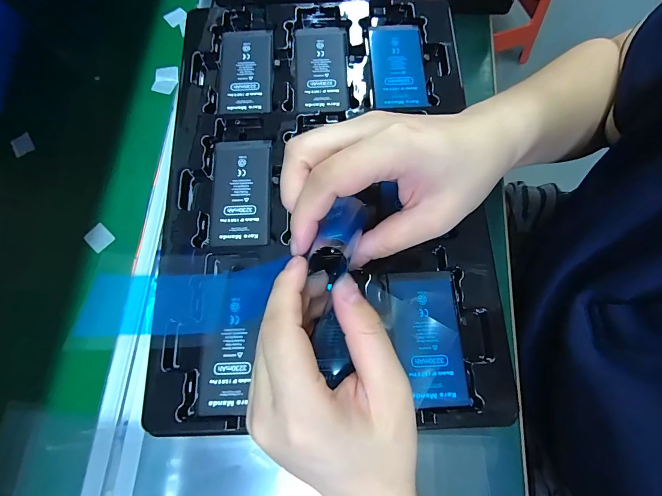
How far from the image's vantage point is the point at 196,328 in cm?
22.4

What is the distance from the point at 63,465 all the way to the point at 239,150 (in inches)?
11.13

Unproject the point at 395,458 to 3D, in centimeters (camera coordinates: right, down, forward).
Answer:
(2.9, 9.6, 15.4)

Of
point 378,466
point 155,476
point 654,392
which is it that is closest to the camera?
point 378,466

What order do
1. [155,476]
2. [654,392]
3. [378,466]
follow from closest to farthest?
[378,466] < [654,392] < [155,476]

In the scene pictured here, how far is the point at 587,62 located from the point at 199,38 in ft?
1.017

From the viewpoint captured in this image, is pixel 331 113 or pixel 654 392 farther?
pixel 331 113

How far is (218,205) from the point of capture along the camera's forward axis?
9.79 inches

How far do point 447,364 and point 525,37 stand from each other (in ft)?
4.301

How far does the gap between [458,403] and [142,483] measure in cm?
24.4

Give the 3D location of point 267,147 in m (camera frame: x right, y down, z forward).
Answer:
(-0.050, -0.078, 0.261)

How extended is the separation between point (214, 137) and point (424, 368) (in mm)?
225

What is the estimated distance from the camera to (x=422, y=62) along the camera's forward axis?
28.0 cm

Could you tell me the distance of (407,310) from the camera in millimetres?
224

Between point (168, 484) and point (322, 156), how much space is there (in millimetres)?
273

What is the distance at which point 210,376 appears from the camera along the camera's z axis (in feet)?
0.704

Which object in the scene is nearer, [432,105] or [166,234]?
[166,234]

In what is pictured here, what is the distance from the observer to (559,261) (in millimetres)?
276

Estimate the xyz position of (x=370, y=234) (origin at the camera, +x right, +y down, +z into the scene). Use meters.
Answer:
(0.024, -0.008, 0.199)

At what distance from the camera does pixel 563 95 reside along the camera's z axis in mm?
230

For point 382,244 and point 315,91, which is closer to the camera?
point 382,244

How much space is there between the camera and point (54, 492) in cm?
25.9

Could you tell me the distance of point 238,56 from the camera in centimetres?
28.5
